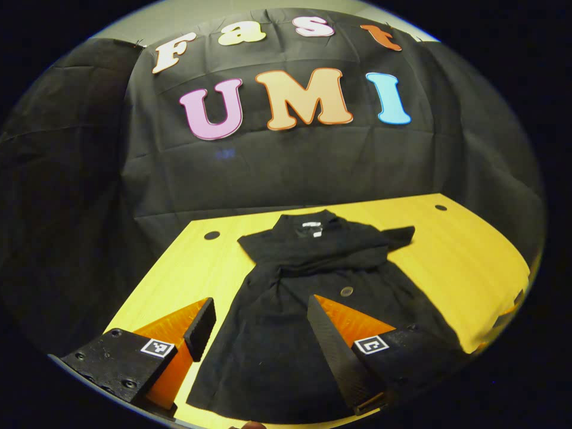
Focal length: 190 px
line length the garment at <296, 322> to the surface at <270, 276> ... 10.3 cm
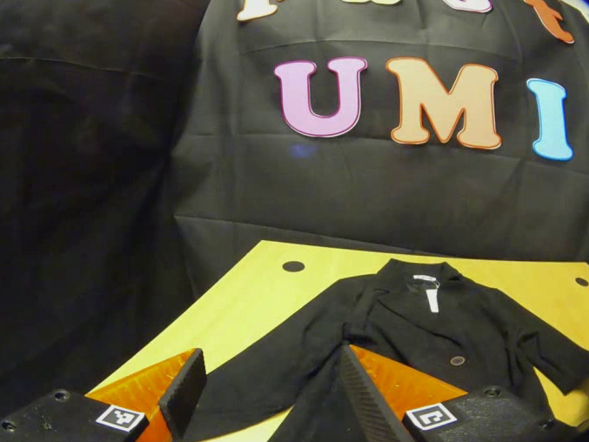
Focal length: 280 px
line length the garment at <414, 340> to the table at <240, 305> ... 29.6 cm
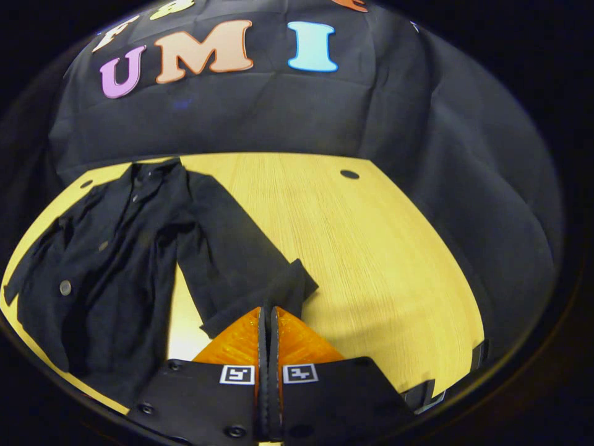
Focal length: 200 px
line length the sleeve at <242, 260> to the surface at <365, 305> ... 16.7 cm
